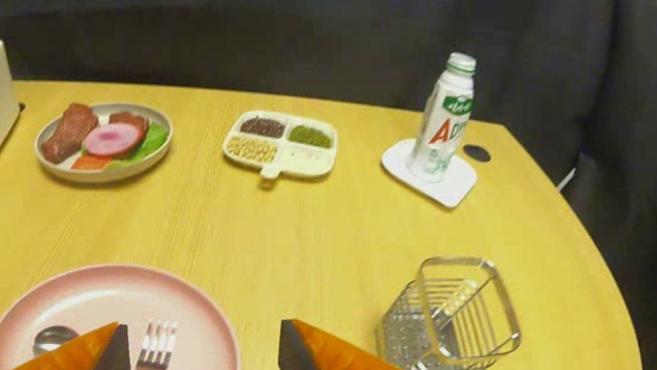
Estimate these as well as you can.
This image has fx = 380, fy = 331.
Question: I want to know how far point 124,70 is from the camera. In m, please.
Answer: Roughly 0.597 m from the viewpoint.

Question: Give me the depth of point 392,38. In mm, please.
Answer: I'd say 629 mm.

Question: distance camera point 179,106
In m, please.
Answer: Point 179,106 sits about 0.592 m away.

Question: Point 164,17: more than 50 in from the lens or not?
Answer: no

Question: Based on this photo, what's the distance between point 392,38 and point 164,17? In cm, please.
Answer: ~39.9 cm

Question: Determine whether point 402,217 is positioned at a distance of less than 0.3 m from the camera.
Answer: no

